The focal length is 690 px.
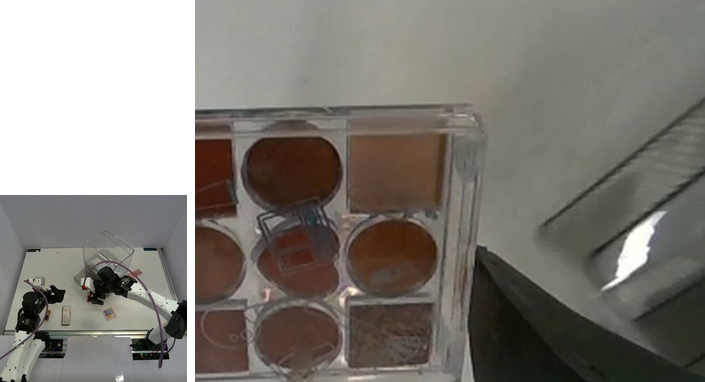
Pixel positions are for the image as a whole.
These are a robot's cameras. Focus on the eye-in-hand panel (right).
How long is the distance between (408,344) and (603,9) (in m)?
0.23

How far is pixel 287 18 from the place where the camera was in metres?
0.30

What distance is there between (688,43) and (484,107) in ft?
0.33

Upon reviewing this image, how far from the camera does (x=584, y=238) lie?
1.127 ft

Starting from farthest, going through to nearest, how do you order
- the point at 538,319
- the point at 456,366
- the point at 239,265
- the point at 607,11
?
the point at 607,11, the point at 456,366, the point at 239,265, the point at 538,319

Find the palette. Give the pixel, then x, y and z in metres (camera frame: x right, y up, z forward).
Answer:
(296, 255), at (-0.030, -0.013, 0.132)

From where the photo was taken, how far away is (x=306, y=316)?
0.450 feet

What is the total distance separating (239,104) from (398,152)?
19.0 cm

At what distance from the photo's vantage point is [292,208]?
127 mm

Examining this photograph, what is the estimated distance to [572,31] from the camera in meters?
0.33

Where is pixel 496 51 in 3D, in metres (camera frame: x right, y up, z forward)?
(0.020, 0.063, 0.320)

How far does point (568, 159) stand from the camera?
33.5 cm

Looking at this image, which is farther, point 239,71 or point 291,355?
point 239,71

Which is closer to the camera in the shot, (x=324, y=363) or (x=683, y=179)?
(x=324, y=363)

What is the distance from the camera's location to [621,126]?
1.112 ft

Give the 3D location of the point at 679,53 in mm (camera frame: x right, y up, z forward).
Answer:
(105, 64, 340)

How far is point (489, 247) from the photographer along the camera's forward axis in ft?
1.09

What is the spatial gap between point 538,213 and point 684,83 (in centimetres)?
9.1
